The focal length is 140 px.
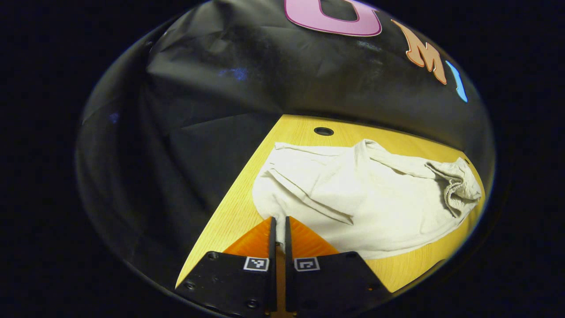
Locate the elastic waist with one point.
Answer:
(457, 190)

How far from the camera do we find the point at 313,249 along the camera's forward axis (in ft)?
0.272

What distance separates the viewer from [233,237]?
12.5 cm

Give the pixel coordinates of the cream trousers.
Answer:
(366, 198)

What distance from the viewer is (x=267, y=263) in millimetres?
62

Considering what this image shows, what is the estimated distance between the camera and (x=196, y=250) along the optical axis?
0.343 ft

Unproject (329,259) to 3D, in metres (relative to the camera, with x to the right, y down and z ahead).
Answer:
(0.028, 0.067, 0.062)

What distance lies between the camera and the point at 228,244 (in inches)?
4.63

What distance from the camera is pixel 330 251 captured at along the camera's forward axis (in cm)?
7.7

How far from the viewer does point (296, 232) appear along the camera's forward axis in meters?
0.107

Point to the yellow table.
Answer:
(234, 216)

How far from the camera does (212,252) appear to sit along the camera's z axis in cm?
6.4

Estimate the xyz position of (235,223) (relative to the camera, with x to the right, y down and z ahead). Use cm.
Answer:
(-5.3, 8.0, 14.2)

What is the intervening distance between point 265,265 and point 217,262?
0.095 feet
